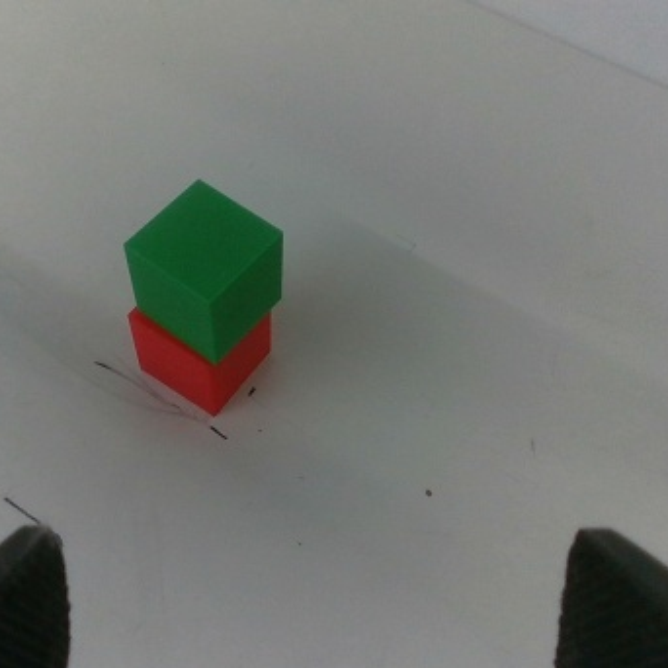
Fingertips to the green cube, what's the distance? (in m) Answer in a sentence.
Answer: The gap is 0.267 metres.
